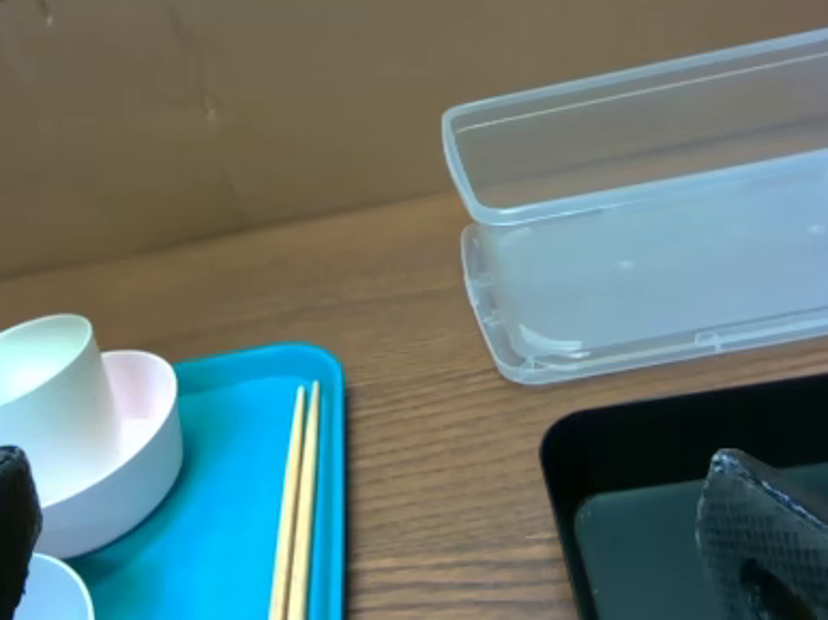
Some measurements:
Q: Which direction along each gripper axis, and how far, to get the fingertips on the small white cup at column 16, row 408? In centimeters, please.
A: left: 15.6, down: 12.8 and forward: 17.4
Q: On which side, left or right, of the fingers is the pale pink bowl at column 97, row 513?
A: left
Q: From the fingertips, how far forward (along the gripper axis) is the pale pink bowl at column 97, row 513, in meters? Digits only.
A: 0.161
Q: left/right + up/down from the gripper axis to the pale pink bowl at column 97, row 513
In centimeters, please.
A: left: 12.3 and down: 17.7
